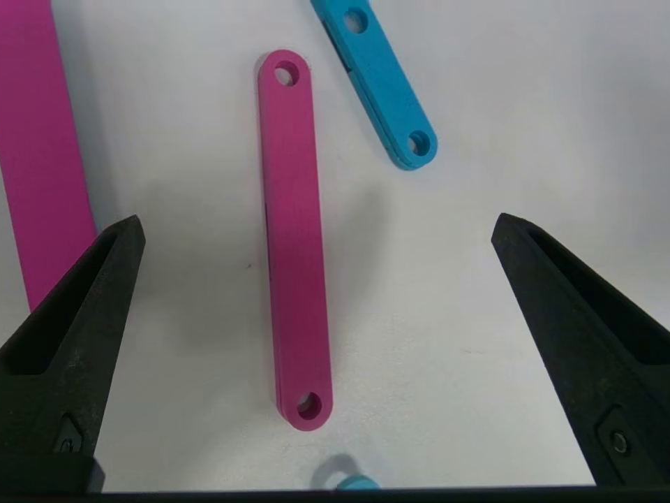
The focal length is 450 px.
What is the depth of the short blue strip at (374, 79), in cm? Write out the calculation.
Real size ≈ 1.9 cm
Edges: (355, 89), (400, 66)
Size in the image = √((400 - 355)² + (89 - 66)²) = 51 px
Depth = focal length × real size / size in the image = 450 × 1.9 / 51 = 16.8 cm
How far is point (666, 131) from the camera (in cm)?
23.2
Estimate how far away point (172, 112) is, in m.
0.146
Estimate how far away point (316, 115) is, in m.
0.163
